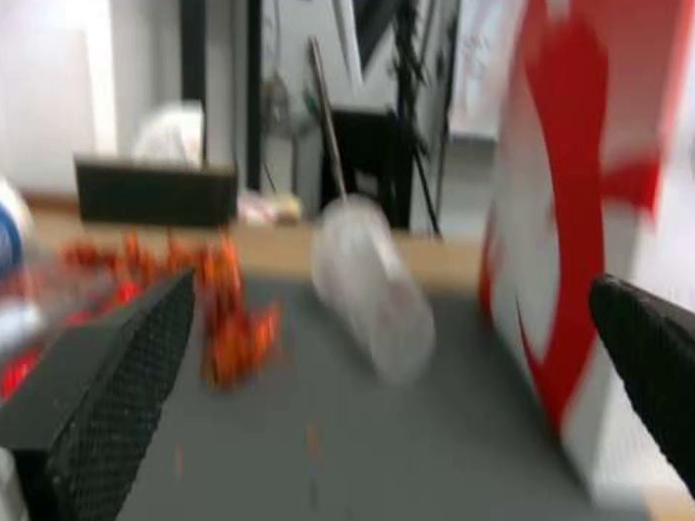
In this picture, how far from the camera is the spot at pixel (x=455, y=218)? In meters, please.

2.860 m.

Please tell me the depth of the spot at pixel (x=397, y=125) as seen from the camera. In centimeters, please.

221.3 cm.

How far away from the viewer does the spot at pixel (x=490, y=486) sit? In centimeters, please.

29.4 cm.

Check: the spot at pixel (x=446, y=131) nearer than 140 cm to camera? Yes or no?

No.

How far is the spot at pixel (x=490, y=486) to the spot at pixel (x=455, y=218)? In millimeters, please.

2644 mm.

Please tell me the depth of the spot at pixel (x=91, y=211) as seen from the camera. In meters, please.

0.743 m.

